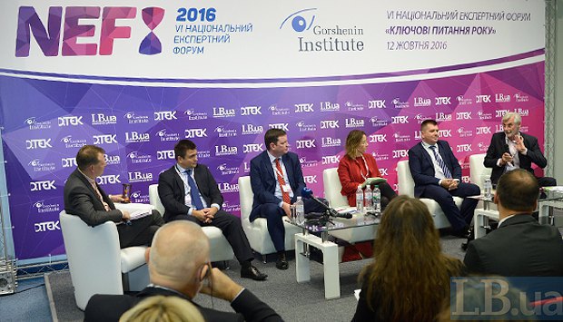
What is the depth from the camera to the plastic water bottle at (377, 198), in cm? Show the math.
Edges: (376, 187), (376, 212)
True size across the line of sight ≈ 22.8 cm
Size in the image = 212 - 187 = 25 px
Focal length ≈ 540 px
Distance = focal length · true size / size in the image = 540 · 22.8 / 25 = 492.5 cm
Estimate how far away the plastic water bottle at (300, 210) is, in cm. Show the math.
Edges: (298, 196), (301, 225)
True size across the line of sight ≈ 25.1 cm
Size in the image = √((301 - 298)² + (225 - 196)²) = 29 px
Distance = focal length · true size / size in the image = 540 · 25.1 / 29 = 467.4 cm
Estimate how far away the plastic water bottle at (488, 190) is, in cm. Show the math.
Edges: (487, 177), (488, 200)
True size across the line of sight ≈ 22.3 cm
Size in the image = √((488 - 487)² + (200 - 177)²) = 23 px
Distance = focal length · true size / size in the image = 540 · 22.3 / 23 = 523.6 cm
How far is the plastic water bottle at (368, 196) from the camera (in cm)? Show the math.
Edges: (367, 185), (368, 211)
True size across the line of sight ≈ 24.4 cm
Size in the image = √((368 - 367)² + (211 - 185)²) = 26 px
Distance = focal length · true size / size in the image = 540 · 24.4 / 26 = 506.8 cm
